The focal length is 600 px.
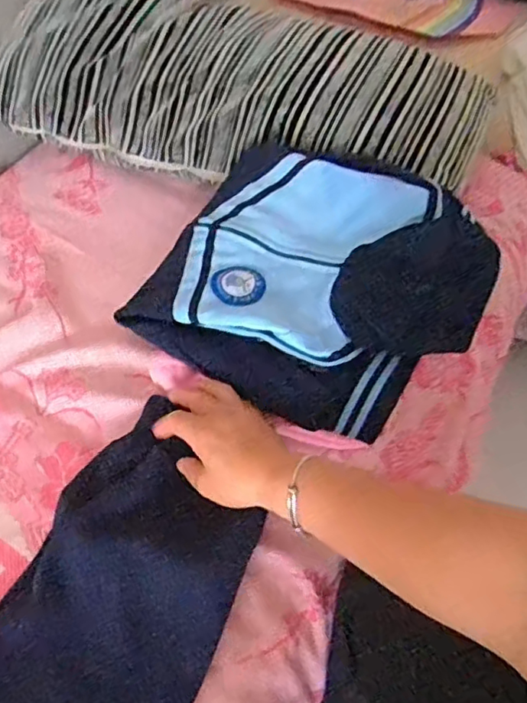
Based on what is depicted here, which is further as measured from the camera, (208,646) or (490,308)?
(490,308)

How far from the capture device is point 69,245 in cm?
77.2

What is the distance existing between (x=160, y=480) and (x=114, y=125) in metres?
0.551

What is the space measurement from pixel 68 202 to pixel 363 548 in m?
0.645

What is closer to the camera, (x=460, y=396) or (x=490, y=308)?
(x=460, y=396)

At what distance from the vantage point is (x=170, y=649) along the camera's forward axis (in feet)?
1.462

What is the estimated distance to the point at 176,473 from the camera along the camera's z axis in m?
0.525

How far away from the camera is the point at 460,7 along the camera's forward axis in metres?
1.279

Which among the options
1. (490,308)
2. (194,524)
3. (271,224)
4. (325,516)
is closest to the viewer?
(325,516)

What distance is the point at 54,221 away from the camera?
809mm

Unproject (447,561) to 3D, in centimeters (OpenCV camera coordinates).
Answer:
(11.1, 12.7, 36.0)

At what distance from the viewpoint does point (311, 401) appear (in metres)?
0.545

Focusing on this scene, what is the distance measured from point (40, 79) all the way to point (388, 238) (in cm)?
57.1

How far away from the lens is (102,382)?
62.2cm

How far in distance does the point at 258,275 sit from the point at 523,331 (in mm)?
752

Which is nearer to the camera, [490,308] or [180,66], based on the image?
[490,308]

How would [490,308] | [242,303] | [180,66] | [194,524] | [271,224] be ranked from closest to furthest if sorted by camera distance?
[194,524], [242,303], [271,224], [490,308], [180,66]

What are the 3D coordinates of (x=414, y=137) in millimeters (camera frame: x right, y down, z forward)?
(182, -257, 799)

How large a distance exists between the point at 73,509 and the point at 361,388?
0.278 m

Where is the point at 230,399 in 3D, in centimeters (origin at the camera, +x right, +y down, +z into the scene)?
(-3.0, 4.4, 53.1)

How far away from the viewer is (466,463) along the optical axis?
68.0 cm

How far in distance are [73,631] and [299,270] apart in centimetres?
39.6

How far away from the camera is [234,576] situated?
479 millimetres
